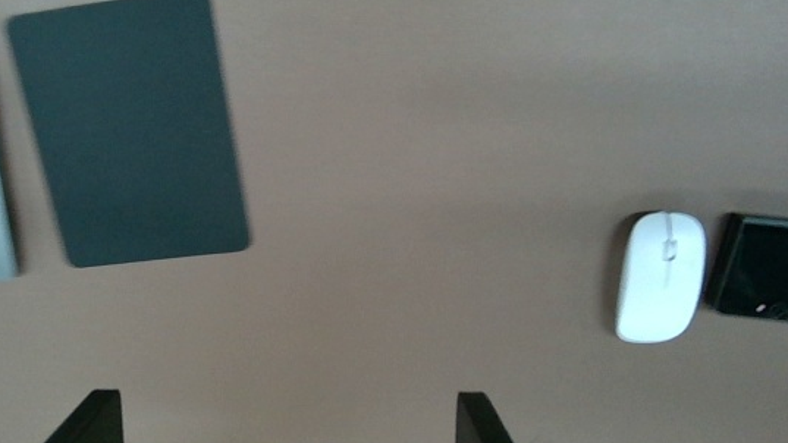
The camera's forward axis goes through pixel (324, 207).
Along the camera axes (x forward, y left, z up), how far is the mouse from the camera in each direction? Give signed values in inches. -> (17.4, -10.4, -1.6)
